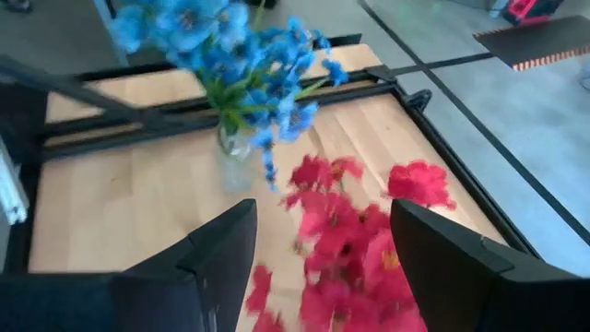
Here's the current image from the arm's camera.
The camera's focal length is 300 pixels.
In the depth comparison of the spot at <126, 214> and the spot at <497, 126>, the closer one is the spot at <126, 214>.
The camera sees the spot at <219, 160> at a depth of 55.2 centimetres.
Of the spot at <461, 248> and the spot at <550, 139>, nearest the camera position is the spot at <461, 248>.
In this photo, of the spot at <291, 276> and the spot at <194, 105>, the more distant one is the spot at <194, 105>.
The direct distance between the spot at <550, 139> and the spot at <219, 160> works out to 215.9 centimetres.
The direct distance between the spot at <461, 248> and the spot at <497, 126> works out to 218.3 centimetres.
